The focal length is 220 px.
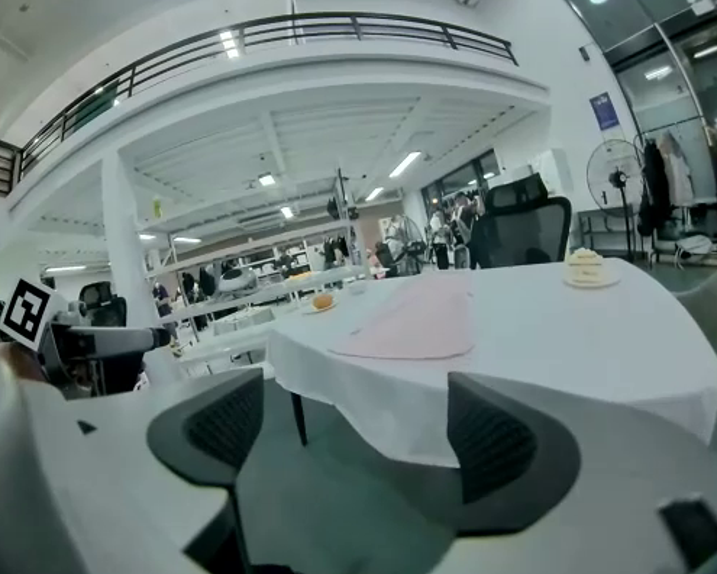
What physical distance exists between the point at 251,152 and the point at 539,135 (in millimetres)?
4509

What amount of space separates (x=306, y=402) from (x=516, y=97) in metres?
4.124

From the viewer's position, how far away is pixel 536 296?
0.459m

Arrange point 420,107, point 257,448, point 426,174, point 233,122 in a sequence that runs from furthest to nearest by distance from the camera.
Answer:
point 426,174 → point 420,107 → point 233,122 → point 257,448

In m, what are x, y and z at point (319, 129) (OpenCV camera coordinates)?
(-0.531, -2.139, 2.500)

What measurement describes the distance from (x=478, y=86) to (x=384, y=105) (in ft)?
3.920

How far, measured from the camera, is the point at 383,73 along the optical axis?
150.3 centimetres

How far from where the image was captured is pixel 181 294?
6.840ft

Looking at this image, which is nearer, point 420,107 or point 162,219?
point 162,219

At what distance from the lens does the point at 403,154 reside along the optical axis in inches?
146.17

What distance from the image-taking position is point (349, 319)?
68.5cm

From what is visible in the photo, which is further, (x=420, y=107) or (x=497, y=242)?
(x=420, y=107)

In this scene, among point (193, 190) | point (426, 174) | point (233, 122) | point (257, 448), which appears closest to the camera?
point (257, 448)

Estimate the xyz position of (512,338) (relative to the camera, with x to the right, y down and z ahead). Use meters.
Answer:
(0.276, 0.098, 0.348)

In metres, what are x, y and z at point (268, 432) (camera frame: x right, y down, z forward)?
(-0.547, 0.920, 1.185)

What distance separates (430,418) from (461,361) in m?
0.104

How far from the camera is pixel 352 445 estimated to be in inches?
39.60

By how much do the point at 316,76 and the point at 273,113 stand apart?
770mm

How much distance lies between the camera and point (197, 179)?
278.6cm

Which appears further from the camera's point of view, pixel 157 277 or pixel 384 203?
pixel 384 203

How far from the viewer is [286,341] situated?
691mm

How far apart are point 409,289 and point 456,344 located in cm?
47.9

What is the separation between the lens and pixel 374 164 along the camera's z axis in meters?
4.026
